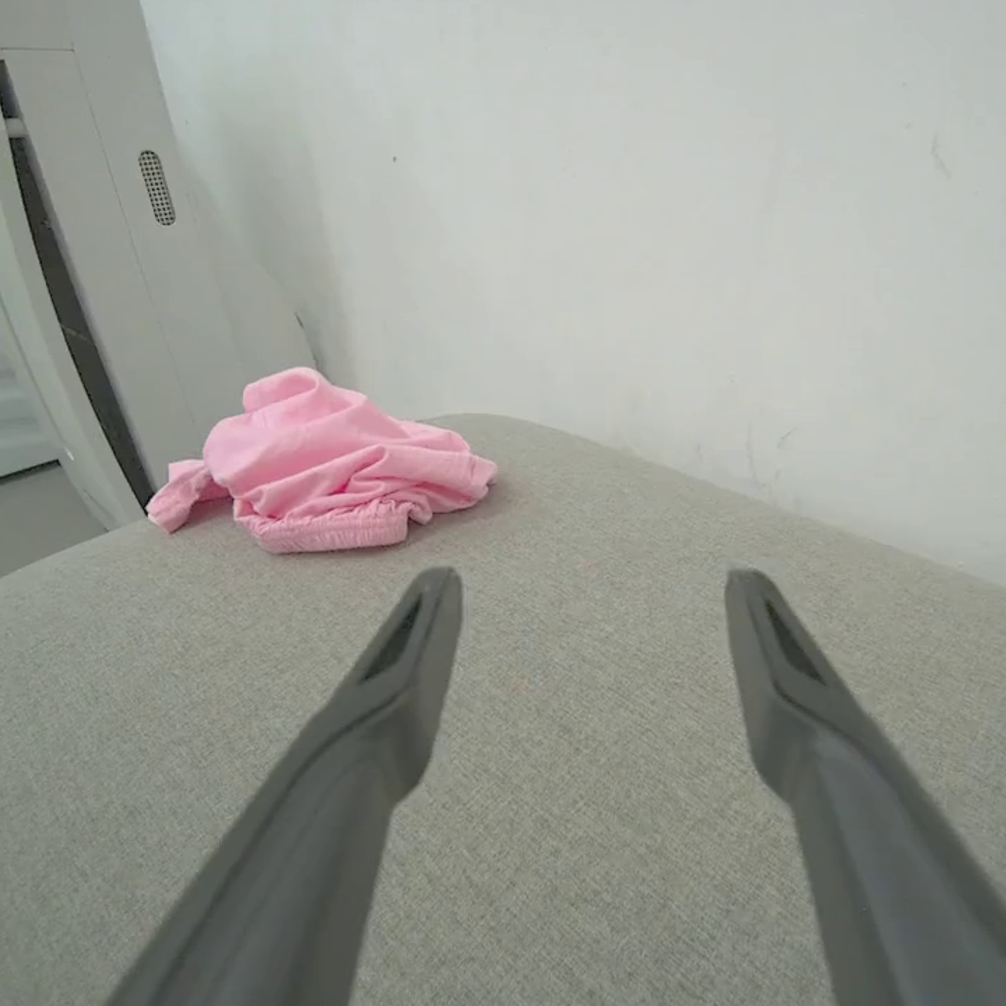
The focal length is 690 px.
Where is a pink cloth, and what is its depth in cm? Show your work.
Position in the image: (330, 470)
Edge pixels: (206, 443), (480, 498)
Apparent size = √((480 - 206)² + (498 - 443)²) = 279 px
Physical size ≈ 17.7 cm
Depth = focal length × physical size / apparent size = 690 × 17.7 / 279 = 43.8 cm
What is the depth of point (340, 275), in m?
1.028
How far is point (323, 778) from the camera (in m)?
0.074
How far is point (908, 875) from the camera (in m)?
0.061
